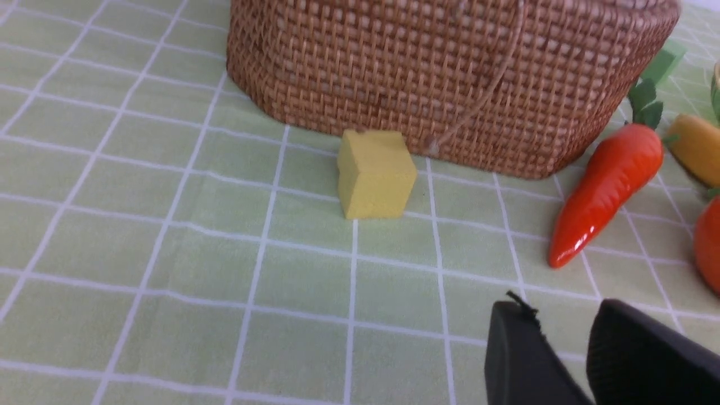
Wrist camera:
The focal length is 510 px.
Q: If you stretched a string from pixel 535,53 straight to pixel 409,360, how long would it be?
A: 17.1 cm
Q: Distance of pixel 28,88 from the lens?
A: 30.2 cm
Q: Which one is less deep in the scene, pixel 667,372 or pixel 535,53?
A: pixel 667,372
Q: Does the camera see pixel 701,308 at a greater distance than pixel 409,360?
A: yes
